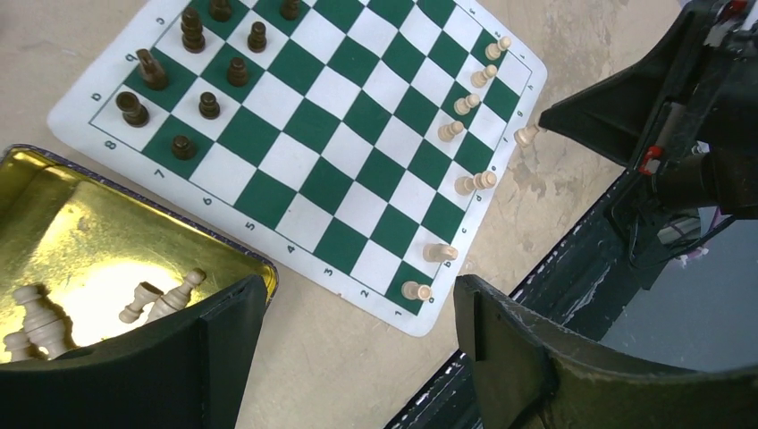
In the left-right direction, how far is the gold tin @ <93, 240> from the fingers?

Left: 19.1 cm

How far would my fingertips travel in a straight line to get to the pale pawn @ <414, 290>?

18.9 cm

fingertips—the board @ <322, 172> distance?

19.3 cm

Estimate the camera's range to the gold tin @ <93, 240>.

25.9 cm

